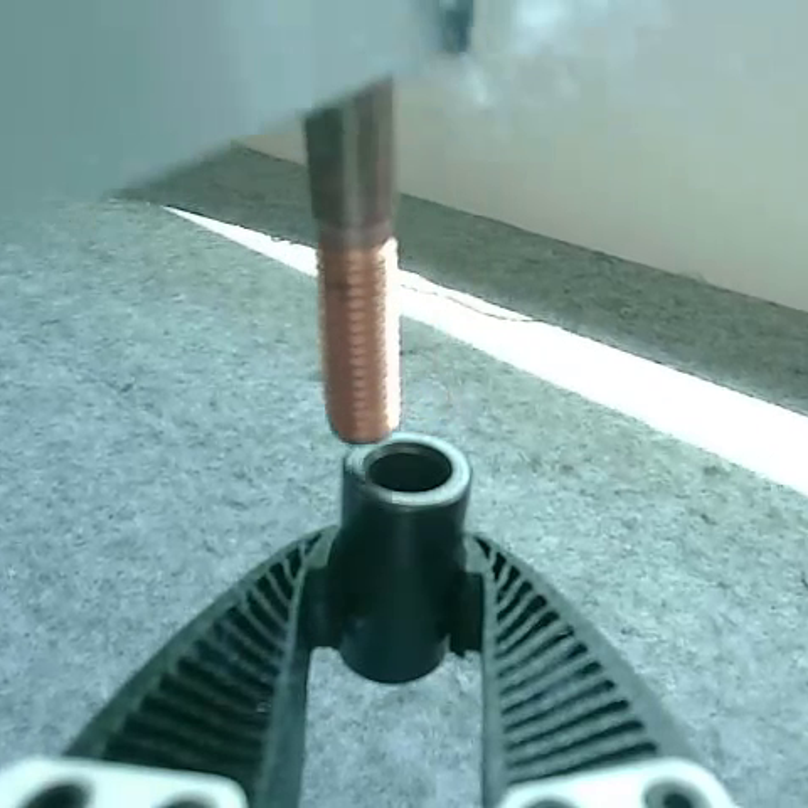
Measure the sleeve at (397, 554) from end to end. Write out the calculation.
Physical span ~ 3.9 cm
Endpoints: (378, 680), (417, 434)
Span in the image = sqrt((417 - 378)**2 + (680 - 434)**2) = 249 px
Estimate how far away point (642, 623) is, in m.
0.265
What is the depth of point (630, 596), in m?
0.275
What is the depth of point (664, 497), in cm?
31.8
